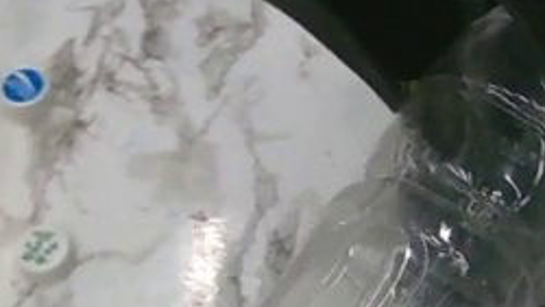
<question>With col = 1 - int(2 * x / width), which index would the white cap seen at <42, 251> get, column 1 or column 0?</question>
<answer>column 1</answer>
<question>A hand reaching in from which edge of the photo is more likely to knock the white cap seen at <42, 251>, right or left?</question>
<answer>left</answer>
